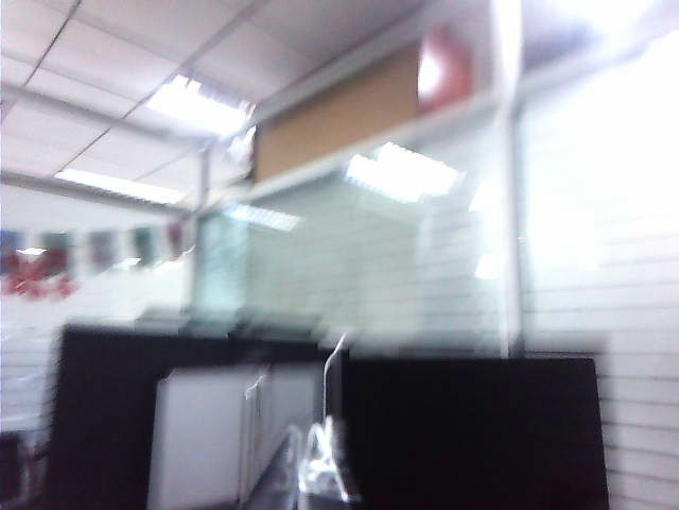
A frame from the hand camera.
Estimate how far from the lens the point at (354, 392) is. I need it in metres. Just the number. 0.5
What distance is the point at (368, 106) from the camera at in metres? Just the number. 2.2
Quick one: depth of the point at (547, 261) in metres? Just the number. 1.5
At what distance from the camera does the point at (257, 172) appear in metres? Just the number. 2.7
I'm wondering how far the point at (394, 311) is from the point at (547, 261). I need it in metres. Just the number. 0.6
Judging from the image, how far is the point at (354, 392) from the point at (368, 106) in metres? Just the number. 1.9
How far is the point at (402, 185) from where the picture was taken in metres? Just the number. 1.9
